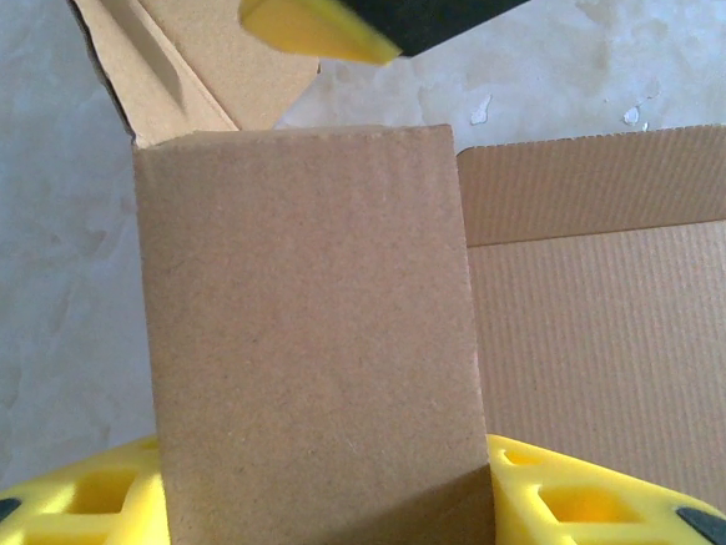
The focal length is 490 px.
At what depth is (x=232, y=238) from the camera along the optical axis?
0.231ft

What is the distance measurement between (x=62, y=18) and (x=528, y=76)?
22.3 cm

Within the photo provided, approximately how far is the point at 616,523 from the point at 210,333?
62mm

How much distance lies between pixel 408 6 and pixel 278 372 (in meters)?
0.077

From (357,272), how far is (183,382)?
29mm

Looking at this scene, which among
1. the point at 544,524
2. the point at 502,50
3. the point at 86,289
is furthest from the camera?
the point at 502,50

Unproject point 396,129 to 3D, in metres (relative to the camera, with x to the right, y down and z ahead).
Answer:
(0.005, -0.022, 0.077)

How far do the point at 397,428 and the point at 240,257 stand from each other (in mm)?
34

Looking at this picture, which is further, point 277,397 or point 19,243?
point 19,243

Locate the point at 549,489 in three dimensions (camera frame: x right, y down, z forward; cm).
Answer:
(2.7, 3.1, 7.1)

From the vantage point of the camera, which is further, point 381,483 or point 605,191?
point 605,191

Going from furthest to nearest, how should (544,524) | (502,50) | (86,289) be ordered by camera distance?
1. (502,50)
2. (86,289)
3. (544,524)

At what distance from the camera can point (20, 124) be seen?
220mm

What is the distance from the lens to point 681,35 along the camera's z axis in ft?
0.788

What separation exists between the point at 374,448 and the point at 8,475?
0.700 ft

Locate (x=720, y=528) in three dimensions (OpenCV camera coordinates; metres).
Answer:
(0.044, 0.031, 0.061)

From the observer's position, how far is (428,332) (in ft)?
0.246

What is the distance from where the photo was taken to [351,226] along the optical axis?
2.91 inches

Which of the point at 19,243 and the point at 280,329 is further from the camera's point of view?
the point at 19,243

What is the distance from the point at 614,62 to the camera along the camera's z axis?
0.237 metres

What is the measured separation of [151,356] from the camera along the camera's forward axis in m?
0.068

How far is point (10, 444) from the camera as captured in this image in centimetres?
20.6

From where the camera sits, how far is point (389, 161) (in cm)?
7.6
